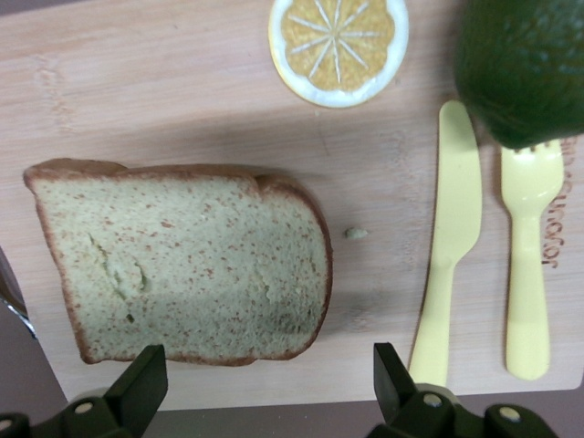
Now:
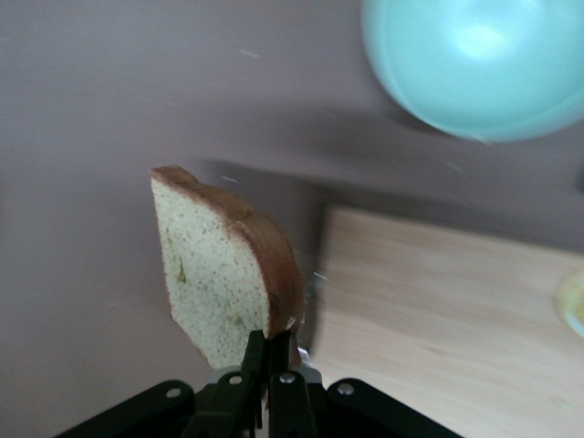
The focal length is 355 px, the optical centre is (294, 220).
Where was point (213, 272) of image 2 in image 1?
moved
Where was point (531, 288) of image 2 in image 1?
[228, 59]
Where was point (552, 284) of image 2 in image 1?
[250, 37]
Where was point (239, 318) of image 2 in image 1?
moved
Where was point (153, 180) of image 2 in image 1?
moved
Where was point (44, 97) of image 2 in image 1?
out of view
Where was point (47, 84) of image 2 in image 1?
out of view
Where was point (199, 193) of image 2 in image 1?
moved
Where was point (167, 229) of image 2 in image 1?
moved
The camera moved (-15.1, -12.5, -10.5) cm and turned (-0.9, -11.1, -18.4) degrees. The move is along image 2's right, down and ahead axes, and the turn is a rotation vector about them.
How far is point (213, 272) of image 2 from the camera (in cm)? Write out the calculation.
Same point in image 1: it moved, so can't triangulate
Estimated depth ≈ 16.6 cm
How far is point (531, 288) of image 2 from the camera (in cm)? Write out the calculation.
Same point in image 1: (228, 59)
Lens distortion: small
Corrected for the turn = (228, 59) rotated by (0.9, 11.1, 18.4) degrees = (351, 51)
Parallax in y = 51 - 288 = -237 px
Pixels from centre = 51 - 220 = -169 px
Depth = (focal length × move down - pixels from centre × move ahead) / parallax = (355 × (-12.5) - (-169) × (-10.5)) / (-237) = (-4437.5 - 1774.5) / (-237) = -6212 / (-237) = 26.2 cm
